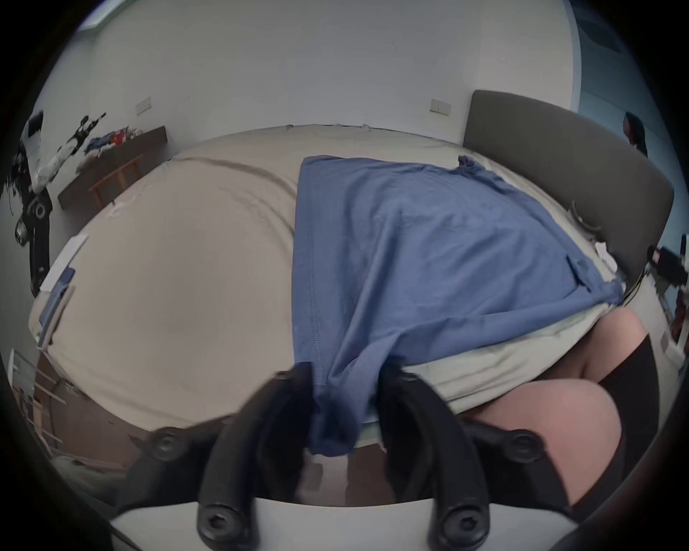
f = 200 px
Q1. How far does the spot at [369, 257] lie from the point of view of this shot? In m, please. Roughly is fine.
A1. 0.20 m

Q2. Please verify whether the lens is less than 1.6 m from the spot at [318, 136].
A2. yes

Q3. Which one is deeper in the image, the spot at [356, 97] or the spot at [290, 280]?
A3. the spot at [356, 97]

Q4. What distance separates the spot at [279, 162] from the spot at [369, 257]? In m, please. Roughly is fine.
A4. 0.39 m

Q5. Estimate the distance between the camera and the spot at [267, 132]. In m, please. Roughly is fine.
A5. 0.88 m

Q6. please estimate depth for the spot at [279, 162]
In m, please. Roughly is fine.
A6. 0.43 m

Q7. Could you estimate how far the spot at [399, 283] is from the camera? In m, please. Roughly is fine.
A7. 0.19 m

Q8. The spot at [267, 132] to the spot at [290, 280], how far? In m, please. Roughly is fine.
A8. 1.12 m

